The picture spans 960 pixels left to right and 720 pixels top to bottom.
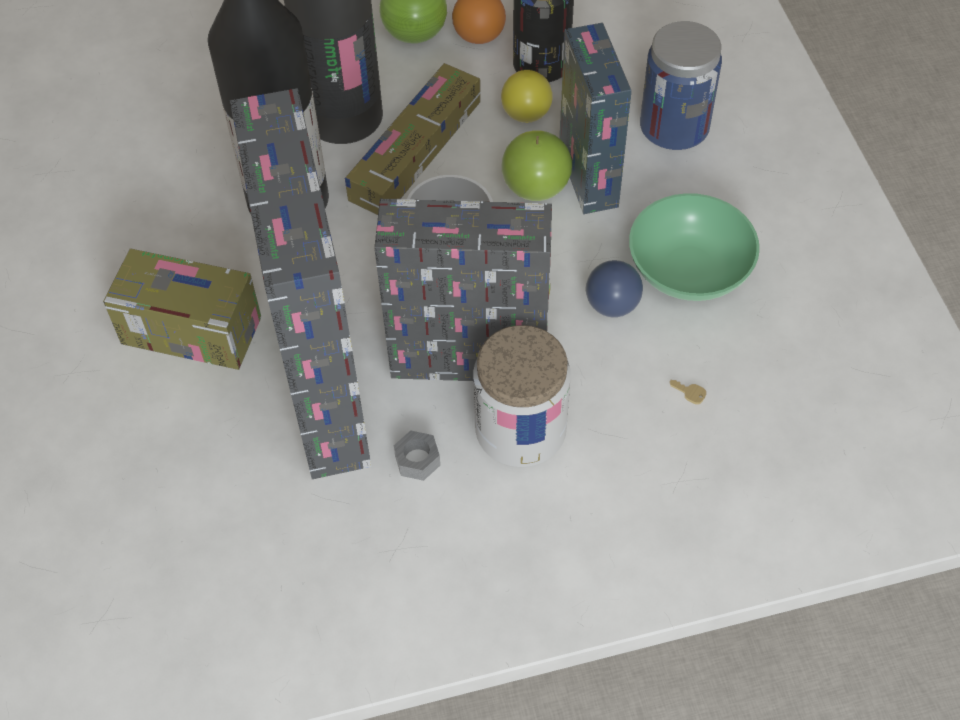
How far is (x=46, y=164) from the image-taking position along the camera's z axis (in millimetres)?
1499

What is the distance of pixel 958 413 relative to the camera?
1310 mm

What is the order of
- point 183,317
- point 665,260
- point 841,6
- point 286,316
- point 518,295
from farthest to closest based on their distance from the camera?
point 841,6
point 665,260
point 183,317
point 518,295
point 286,316

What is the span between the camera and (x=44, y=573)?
1.232 metres

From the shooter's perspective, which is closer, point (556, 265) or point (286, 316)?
point (286, 316)

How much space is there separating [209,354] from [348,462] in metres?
0.186

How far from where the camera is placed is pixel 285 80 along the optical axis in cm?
127.5

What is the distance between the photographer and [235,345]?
132.2 centimetres

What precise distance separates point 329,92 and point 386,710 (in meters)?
0.644

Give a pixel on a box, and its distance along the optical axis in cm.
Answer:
[183,308], 129.8 cm

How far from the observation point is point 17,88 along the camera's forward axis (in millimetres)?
1563

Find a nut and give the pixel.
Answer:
(412, 444)

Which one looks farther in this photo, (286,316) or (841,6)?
(841,6)

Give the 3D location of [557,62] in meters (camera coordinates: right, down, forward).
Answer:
(0.086, -0.331, 1.527)

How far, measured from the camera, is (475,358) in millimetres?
1303

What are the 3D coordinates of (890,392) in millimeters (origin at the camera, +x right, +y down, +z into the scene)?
(396, 31, 1324)

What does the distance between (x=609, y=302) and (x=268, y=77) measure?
387mm

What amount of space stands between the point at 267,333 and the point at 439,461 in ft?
0.762

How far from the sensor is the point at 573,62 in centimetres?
134.8
